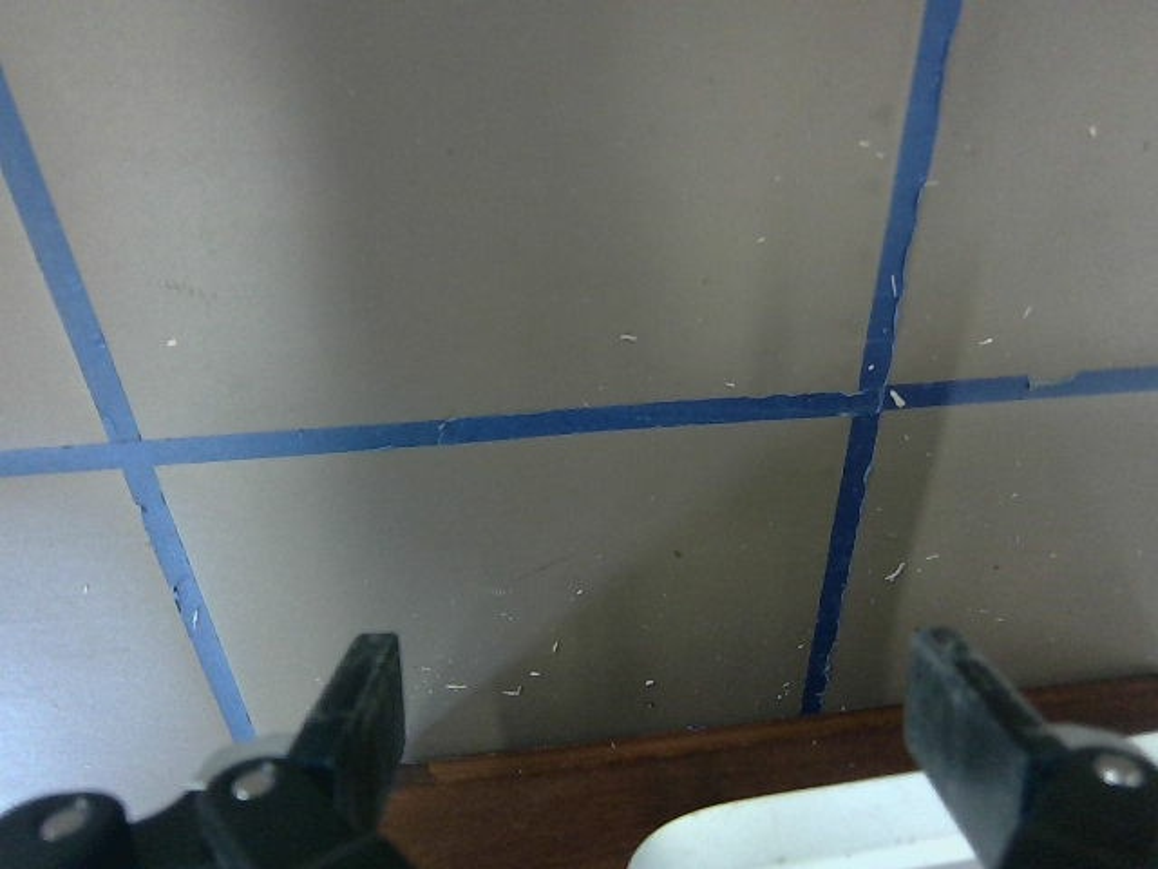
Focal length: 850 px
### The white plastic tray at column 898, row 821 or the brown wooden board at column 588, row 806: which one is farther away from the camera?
The brown wooden board

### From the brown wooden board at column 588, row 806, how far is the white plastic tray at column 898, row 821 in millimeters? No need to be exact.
239 mm

